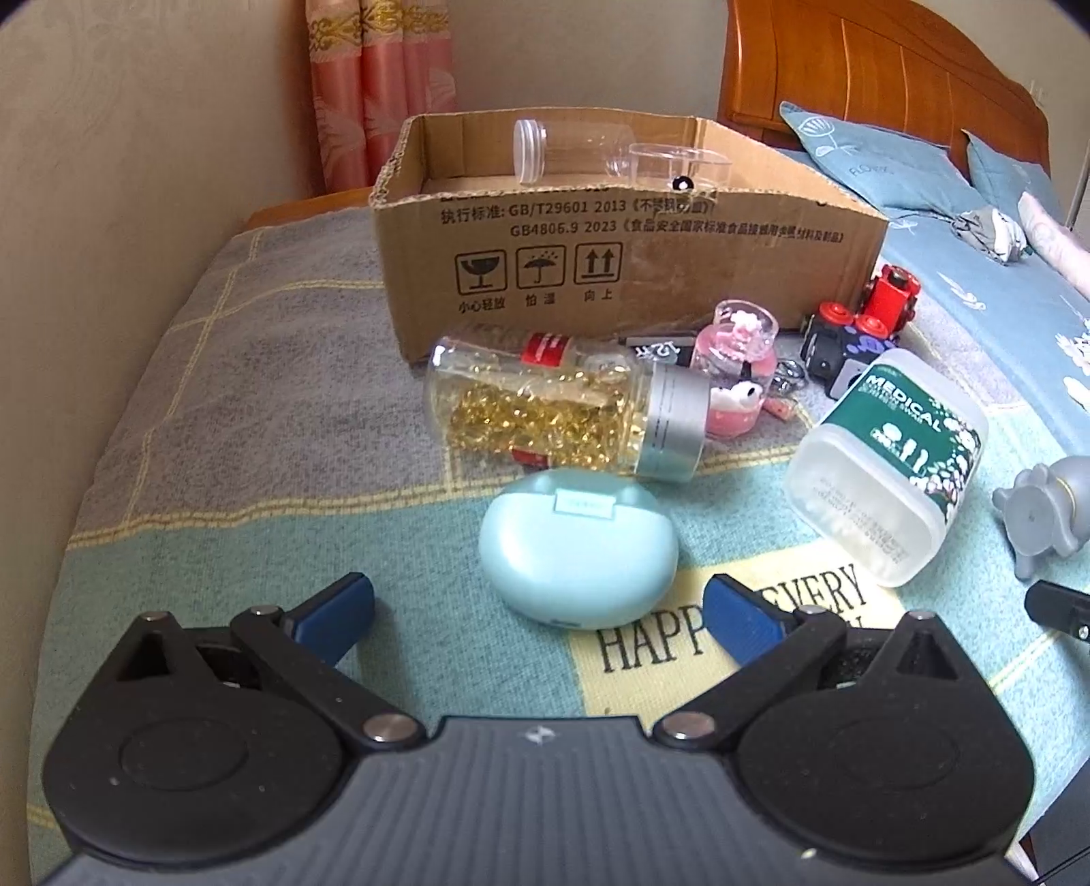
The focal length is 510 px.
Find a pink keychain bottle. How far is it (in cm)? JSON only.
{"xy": [736, 355], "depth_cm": 17.4}
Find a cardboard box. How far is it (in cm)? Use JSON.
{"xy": [596, 256], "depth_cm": 19.6}
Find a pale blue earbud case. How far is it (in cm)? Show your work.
Location: (577, 548)
Opposite edges: (480, 536), (676, 562)
Apparent size = √((676 - 480)² + (562 - 536)²) = 198 px
Real size ≈ 5.7 cm
Distance from the camera = focal length · real size / apparent size = 510 · 5.7 / 198 = 14.7 cm
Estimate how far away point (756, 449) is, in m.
0.19
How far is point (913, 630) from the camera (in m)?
0.07
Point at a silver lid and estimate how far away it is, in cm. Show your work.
Location: (672, 447)
Opposite edges: (665, 480), (684, 368)
Apparent size = √((684 - 665)² + (480 - 368)²) = 114 px
Real size ≈ 3.7 cm
Distance from the camera = focal length · real size / apparent size = 510 · 3.7 / 114 = 16.6 cm
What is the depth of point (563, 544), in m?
0.14
